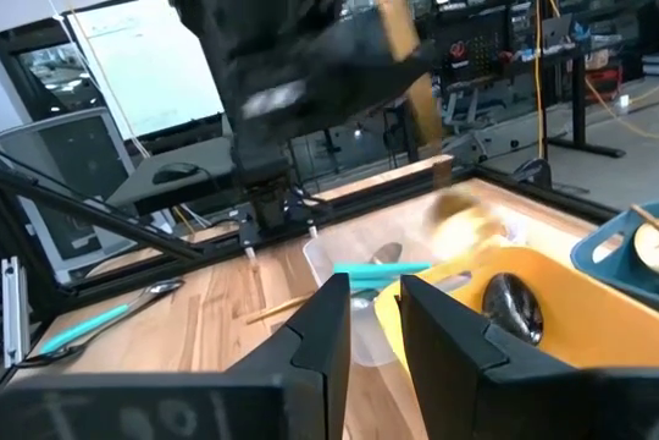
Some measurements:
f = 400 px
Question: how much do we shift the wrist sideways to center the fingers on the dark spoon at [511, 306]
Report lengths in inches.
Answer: Estimate: 4.8 in right.

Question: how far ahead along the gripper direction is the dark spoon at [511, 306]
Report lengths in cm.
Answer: 17.2 cm forward.

